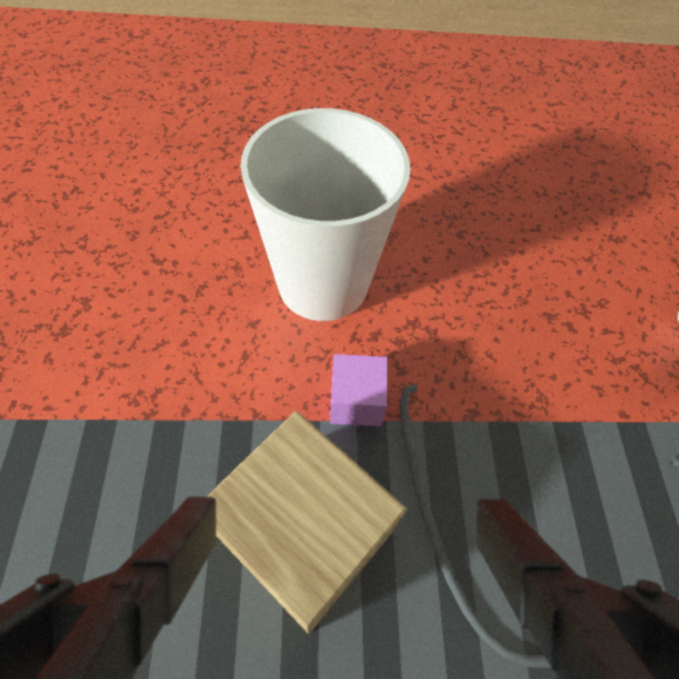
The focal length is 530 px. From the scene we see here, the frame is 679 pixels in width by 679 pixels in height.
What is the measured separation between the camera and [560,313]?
0.349m

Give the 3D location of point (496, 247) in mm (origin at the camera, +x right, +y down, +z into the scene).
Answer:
(111, -65, 376)

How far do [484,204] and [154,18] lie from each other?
366 millimetres

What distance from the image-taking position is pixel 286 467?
0.235 m

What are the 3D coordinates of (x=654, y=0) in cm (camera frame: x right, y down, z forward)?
(127.0, -136.8, 213.7)

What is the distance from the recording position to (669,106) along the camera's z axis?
0.467 metres

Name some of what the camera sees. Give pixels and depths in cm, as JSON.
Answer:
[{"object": "block", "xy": [303, 518], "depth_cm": 22.5}, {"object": "cup", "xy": [324, 186], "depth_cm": 32.4}, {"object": "cube", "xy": [359, 389], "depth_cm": 28.3}]

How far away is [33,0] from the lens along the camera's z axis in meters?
1.961

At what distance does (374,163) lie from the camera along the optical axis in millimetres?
298

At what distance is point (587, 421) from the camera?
1.020 ft

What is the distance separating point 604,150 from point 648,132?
1.98 inches

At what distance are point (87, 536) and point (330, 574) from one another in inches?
5.32

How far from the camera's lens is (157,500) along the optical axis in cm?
27.8

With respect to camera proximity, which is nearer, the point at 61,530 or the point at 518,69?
the point at 61,530

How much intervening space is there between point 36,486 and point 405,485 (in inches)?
7.71

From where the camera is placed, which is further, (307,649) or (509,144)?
(509,144)

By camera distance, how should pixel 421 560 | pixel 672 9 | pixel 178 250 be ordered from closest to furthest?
pixel 421 560, pixel 178 250, pixel 672 9

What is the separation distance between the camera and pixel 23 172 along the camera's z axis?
0.395 metres
